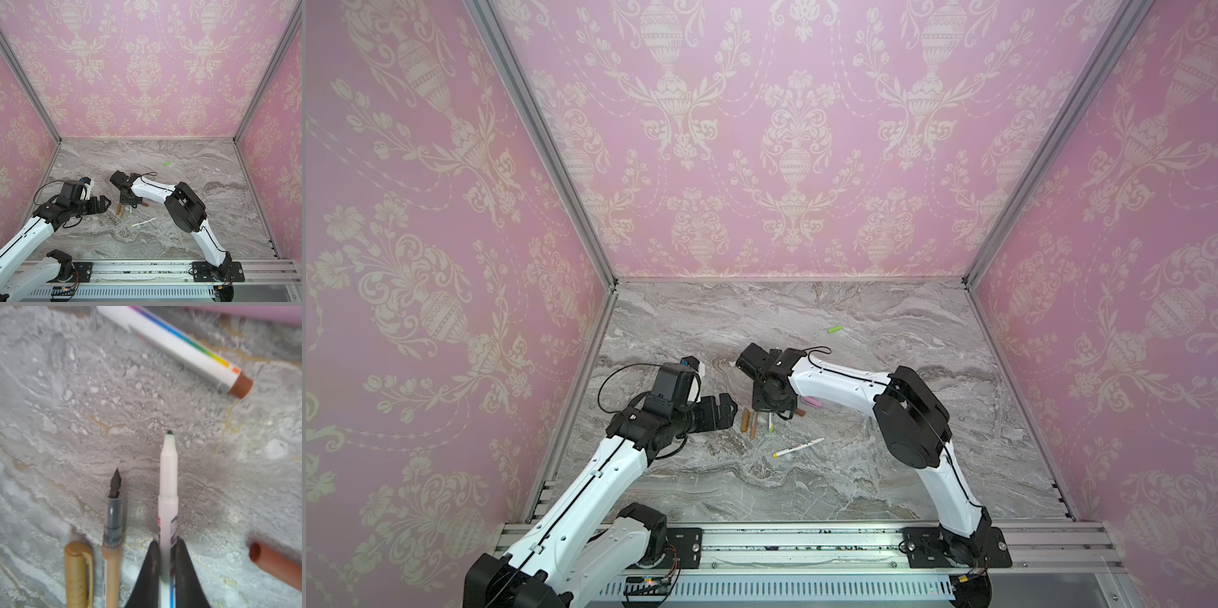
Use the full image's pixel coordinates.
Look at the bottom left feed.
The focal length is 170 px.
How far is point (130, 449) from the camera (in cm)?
9.6
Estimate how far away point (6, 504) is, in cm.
11.5
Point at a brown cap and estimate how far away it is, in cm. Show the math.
Position in the image: (289, 569)
Endpoints: (284, 582), (295, 562)
Size in pixels = √((295 − 284)² + (582 − 562)²) = 23 px
True size ≈ 1.2 cm
Depth = focal length × true size / size in pixels = 170 × 1.2 / 23 = 8.9 cm
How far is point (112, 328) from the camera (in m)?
0.083
